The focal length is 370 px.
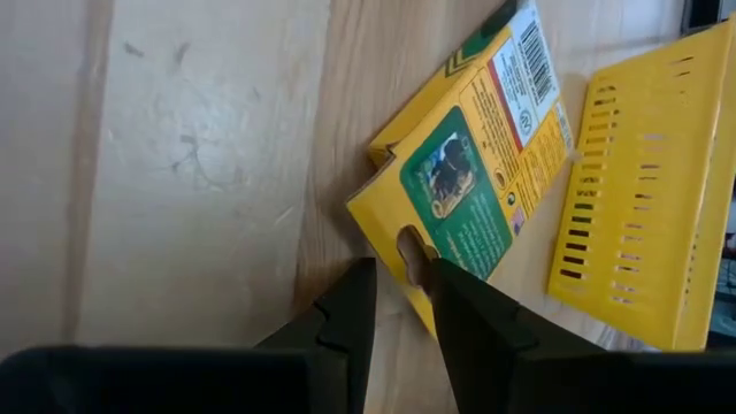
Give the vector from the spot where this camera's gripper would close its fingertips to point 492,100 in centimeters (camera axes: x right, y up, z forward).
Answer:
(3.1, 5.5, 1.6)

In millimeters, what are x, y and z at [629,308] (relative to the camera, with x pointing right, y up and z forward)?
(115, -44, 163)

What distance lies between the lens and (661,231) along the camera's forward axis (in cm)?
15.8

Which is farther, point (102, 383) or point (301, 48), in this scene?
point (301, 48)

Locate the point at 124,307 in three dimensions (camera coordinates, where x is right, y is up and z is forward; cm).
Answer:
(-4.6, -1.9, 7.1)

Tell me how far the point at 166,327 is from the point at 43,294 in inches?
0.84

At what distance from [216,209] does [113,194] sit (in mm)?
19

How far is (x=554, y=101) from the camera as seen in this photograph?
15.7 centimetres

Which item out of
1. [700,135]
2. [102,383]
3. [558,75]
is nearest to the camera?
[102,383]

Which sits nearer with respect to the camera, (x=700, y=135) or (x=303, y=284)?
(x=303, y=284)

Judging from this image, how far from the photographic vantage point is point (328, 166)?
0.322ft

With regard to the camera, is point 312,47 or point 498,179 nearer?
point 312,47

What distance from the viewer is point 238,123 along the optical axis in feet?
0.268

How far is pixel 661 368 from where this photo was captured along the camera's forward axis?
34mm

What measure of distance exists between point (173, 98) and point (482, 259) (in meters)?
0.106

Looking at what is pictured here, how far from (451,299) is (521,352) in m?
0.029

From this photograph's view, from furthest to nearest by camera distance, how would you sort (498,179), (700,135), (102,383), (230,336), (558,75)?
(558,75), (700,135), (498,179), (230,336), (102,383)

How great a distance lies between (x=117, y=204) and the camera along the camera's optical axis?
0.224 feet

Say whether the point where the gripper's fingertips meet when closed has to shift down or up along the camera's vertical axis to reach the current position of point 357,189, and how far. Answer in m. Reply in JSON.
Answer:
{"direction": "up", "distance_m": 0.024}

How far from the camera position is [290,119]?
90mm

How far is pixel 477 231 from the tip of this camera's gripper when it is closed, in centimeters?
3.4

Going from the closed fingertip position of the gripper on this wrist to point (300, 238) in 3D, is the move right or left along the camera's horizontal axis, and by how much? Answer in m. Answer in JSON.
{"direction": "left", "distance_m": 0.028}

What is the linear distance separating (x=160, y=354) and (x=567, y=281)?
19.6 centimetres

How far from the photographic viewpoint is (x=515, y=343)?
0.195 ft

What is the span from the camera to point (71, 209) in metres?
0.064

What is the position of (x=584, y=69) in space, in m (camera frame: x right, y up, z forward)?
(0.118, 0.076, 0.203)
